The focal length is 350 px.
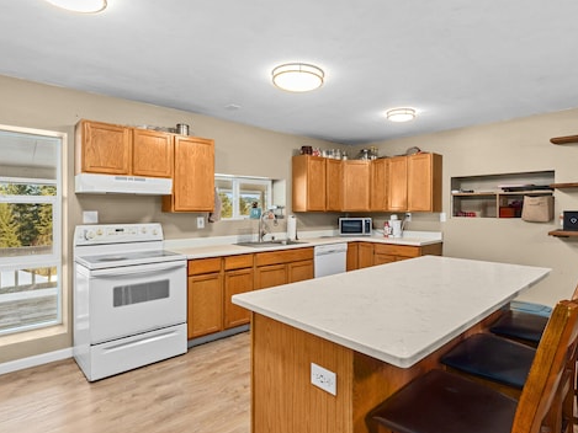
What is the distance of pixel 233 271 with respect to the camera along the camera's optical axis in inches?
149

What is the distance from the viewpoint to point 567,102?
3.52 m

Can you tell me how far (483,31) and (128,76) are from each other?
278 centimetres

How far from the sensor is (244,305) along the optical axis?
5.22 feet

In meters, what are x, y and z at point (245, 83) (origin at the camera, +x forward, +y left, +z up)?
(3.21, 0.38, 1.20)

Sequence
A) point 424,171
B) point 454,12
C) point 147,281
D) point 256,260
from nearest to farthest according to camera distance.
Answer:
point 454,12, point 147,281, point 256,260, point 424,171

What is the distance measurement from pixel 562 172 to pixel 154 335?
179 inches

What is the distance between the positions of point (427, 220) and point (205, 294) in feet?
10.8

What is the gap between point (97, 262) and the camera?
301 cm

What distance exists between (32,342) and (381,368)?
126 inches

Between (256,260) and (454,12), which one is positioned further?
(256,260)

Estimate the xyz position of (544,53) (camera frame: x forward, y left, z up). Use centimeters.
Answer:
(247, -187, 119)

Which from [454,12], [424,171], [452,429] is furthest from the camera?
[424,171]

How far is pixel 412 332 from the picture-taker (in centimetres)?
116

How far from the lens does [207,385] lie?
2.75m

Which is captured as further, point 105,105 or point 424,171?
point 424,171

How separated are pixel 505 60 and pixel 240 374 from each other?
3251mm

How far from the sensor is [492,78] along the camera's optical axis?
2953 millimetres

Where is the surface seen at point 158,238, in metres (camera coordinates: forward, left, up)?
(3.86, 1.38, -0.23)

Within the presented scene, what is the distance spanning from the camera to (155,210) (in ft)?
12.9

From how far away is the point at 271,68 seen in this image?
288cm

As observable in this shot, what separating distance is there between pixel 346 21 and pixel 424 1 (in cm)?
46

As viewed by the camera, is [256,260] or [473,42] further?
[256,260]
